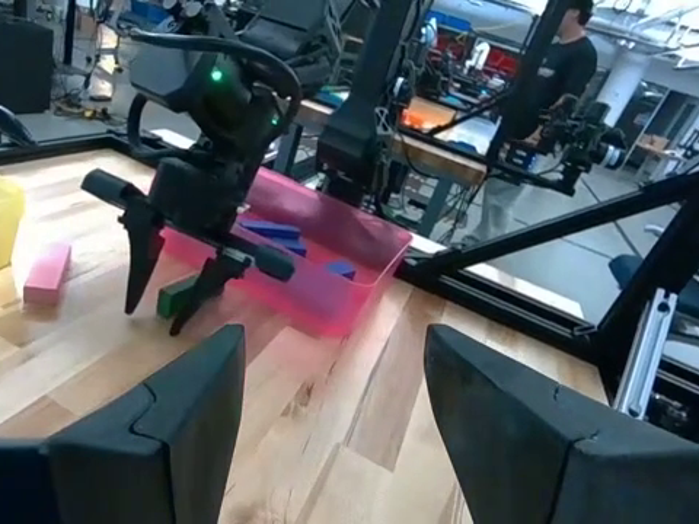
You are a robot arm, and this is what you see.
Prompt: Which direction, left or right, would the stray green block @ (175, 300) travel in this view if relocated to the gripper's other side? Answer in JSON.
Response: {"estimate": "right"}

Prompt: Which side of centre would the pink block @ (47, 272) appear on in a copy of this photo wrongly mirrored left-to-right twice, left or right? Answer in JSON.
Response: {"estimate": "left"}

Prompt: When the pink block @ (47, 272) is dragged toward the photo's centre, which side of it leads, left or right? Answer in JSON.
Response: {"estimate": "right"}

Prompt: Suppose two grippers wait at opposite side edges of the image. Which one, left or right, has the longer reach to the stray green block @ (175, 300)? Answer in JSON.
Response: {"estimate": "right"}

